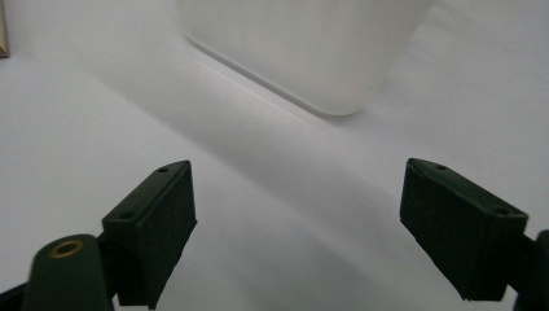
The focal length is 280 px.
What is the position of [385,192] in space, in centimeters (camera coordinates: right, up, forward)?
(5.9, -2.0, 14.9)

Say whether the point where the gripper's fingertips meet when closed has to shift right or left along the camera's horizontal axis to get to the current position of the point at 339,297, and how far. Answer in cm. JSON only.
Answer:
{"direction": "right", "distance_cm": 1.9}

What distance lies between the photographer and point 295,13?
12.2 cm

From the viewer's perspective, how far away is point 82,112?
15.1 cm

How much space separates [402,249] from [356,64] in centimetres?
9.0

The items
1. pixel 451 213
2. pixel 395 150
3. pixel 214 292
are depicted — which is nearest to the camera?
pixel 451 213

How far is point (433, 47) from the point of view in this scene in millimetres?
225

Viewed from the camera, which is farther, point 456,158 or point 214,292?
point 456,158

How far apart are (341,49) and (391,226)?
88 millimetres

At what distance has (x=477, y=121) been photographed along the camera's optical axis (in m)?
0.187

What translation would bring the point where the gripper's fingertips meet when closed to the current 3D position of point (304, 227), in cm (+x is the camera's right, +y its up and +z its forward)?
(0.6, -2.8, 2.1)

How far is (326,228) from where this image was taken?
13.4cm

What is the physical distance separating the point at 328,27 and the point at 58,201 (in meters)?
0.141

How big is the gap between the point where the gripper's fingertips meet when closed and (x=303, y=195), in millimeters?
33

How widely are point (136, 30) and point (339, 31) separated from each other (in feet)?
0.477

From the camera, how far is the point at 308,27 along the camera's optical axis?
4.88 inches

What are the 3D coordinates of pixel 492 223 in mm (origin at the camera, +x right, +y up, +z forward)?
(50, -16, 63)

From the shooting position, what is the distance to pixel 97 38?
182 mm

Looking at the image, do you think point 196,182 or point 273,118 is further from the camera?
point 273,118

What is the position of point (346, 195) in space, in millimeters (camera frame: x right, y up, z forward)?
(37, -21, 145)

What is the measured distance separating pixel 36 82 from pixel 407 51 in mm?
249

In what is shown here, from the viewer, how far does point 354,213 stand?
14.0 cm

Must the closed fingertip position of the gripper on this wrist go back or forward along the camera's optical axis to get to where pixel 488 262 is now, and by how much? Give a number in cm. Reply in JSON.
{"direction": "back", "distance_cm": 4.6}

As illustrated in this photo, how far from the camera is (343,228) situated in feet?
0.444

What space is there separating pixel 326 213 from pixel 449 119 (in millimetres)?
113

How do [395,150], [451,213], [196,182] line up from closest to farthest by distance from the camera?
[451,213] < [196,182] < [395,150]
